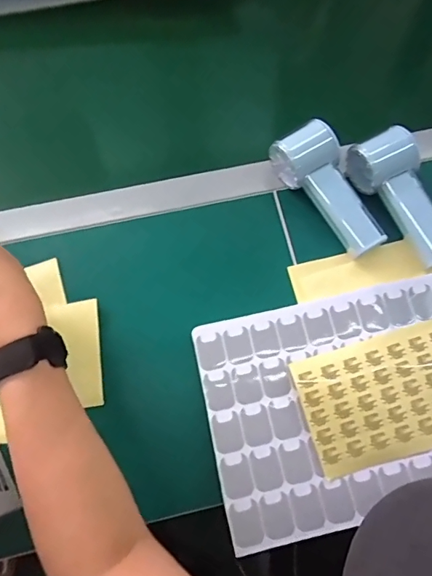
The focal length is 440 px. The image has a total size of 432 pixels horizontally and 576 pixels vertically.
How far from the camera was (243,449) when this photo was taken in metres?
0.401

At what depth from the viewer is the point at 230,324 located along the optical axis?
43.5 cm

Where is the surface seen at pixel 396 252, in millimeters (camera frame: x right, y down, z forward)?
(197, -39, 475)

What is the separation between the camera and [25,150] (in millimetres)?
1240

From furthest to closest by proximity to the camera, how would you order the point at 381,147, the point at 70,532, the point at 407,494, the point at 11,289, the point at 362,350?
the point at 381,147 → the point at 362,350 → the point at 11,289 → the point at 407,494 → the point at 70,532

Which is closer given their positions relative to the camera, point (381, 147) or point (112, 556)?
point (112, 556)

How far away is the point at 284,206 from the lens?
494mm

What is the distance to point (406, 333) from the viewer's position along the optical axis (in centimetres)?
41.3

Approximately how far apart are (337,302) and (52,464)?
283 millimetres

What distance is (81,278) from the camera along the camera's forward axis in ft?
1.527

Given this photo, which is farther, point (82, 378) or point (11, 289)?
point (82, 378)

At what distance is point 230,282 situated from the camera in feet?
1.546

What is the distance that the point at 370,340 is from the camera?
0.414 meters

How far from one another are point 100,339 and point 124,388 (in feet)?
0.180

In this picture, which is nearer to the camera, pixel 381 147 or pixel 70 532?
pixel 70 532

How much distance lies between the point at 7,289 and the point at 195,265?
0.184 metres

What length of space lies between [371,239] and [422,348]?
12.2 cm

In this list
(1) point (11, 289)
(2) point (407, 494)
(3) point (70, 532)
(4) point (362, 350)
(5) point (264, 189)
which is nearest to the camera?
(3) point (70, 532)

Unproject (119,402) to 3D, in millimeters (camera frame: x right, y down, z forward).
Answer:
(-95, 112, 442)

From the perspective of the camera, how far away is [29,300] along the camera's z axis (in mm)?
367

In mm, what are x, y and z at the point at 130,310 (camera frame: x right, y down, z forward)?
(-88, 23, 461)

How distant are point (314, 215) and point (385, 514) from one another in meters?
0.285

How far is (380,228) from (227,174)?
18.3 cm
